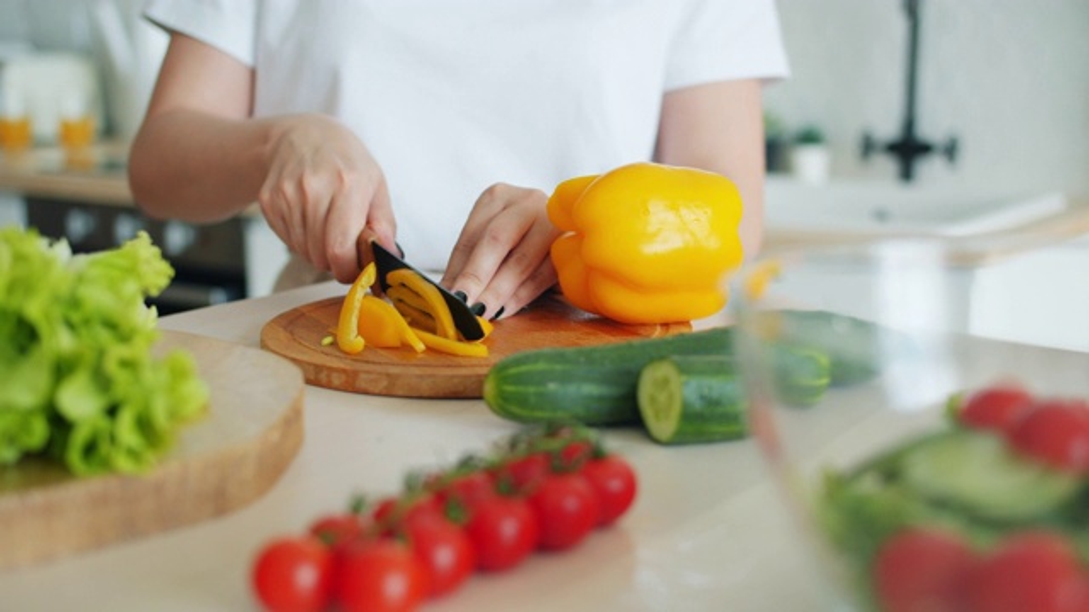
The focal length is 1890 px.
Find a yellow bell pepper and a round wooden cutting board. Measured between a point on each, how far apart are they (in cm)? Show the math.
Yellow bell pepper: at (647, 242), depth ≈ 104.7 cm
Round wooden cutting board: at (431, 362), depth ≈ 98.1 cm
Offset in the image plane ≈ 13.3 cm
Depth offset = 104.7 - 98.1 = 6.6 cm
Straight-line distance = √(offset in the image plane² + depth offset²) = √(13.3² + 6.6²) = 14.8 cm
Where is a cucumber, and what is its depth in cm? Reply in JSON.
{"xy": [623, 366], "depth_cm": 91.0}
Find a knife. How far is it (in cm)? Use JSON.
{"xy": [448, 298], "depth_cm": 101.1}
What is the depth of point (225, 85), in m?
1.371
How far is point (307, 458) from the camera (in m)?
0.874
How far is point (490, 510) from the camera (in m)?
0.743
